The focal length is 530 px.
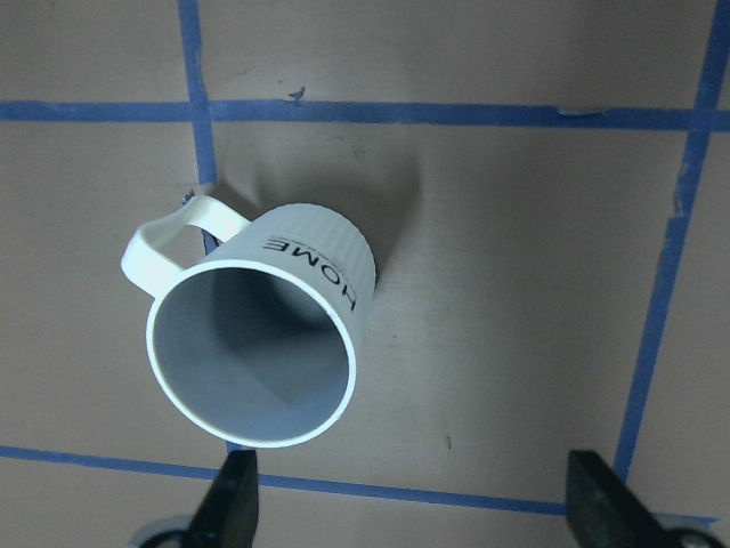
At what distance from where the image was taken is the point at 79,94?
0.270 meters

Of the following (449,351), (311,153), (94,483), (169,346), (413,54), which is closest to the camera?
(169,346)

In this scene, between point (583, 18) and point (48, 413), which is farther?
point (48, 413)

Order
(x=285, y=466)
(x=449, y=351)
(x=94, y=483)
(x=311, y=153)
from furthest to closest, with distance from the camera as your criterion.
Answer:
(x=94, y=483) → (x=285, y=466) → (x=449, y=351) → (x=311, y=153)

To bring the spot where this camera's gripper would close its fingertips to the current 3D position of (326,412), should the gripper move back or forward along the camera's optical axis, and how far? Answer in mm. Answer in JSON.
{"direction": "forward", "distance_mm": 58}

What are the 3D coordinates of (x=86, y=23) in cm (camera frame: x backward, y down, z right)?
(-25.7, -12.3, -13.7)

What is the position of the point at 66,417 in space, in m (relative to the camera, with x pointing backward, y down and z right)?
(-0.354, 0.095, -0.202)

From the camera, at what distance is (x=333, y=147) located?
26.5 centimetres

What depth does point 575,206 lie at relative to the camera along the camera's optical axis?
0.261 meters

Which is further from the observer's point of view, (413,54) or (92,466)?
(92,466)

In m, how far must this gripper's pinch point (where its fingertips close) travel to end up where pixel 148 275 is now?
0.124

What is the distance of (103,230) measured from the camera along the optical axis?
0.975 feet

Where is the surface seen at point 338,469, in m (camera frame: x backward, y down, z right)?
(-0.342, 0.125, -0.019)

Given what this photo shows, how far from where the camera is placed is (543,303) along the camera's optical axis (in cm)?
28.2

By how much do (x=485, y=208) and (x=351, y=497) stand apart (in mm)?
210

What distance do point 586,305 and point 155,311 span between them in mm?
211

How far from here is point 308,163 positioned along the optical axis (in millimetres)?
269

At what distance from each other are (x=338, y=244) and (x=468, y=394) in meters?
0.130

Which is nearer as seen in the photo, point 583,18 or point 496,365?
point 583,18

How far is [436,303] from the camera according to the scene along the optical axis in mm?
290

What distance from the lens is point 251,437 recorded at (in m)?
0.221

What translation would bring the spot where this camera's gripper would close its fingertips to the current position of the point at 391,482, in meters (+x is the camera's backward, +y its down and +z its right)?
(-0.181, 0.075, 0.003)

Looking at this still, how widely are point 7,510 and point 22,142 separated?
0.286 m

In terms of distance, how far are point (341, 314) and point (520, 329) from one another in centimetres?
13.2

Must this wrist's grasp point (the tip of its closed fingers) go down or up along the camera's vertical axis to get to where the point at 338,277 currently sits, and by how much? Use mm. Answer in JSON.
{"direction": "up", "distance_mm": 57}

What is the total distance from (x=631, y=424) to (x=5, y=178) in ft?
1.244

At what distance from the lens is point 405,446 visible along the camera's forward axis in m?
0.329
